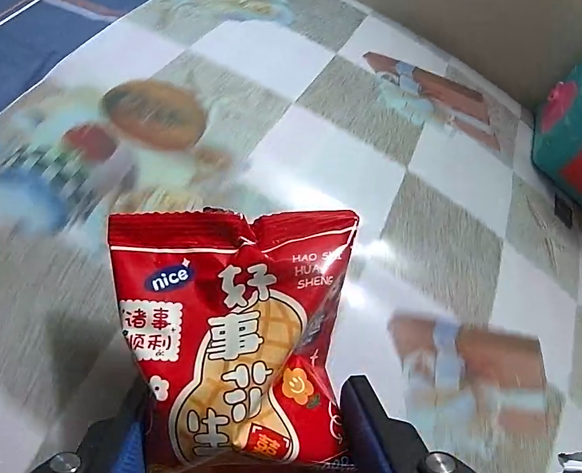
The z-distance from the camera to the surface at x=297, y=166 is 18.8 cm.
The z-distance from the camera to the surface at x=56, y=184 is 15.1 cm.
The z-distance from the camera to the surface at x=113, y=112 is 17.5 cm.
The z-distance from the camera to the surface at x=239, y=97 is 19.9 cm.
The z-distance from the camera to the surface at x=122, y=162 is 16.4 cm.
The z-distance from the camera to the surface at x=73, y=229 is 14.4 cm.
